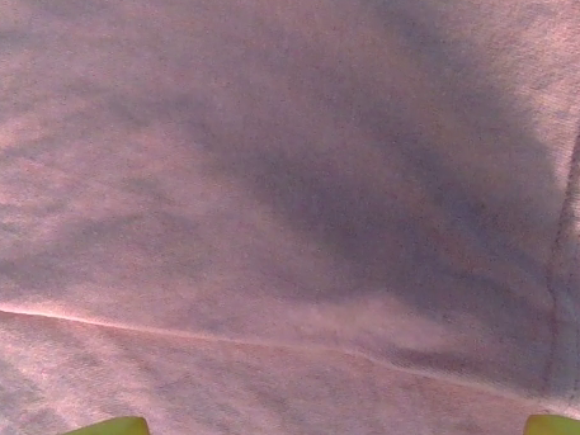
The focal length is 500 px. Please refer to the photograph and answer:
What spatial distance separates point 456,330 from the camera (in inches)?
5.79

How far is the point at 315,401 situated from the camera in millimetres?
157

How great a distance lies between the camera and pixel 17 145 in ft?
0.598

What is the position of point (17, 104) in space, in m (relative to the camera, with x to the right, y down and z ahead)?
(-0.094, -0.039, 0.182)

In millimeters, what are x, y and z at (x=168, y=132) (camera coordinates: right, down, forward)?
(-40, -28, 170)

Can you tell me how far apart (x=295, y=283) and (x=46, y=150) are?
9.8cm

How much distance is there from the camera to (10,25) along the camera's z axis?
0.600 feet

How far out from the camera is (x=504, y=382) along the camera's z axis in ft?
0.470

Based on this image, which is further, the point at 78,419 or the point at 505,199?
the point at 78,419

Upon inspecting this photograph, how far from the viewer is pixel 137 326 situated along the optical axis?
0.172 meters

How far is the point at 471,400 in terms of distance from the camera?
0.478 feet

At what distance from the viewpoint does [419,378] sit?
0.490 feet

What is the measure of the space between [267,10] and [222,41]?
0.056 feet

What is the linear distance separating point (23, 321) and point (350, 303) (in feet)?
0.387

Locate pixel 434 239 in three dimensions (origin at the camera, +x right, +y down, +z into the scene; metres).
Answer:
(0.044, 0.007, 0.149)

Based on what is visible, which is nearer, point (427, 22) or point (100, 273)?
point (427, 22)

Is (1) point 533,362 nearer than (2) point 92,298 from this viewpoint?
Yes

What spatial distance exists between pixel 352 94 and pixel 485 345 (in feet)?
0.287

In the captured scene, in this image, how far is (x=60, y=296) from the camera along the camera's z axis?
17.8 cm

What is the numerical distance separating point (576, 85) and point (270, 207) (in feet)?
0.322

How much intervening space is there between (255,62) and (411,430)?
4.99 inches
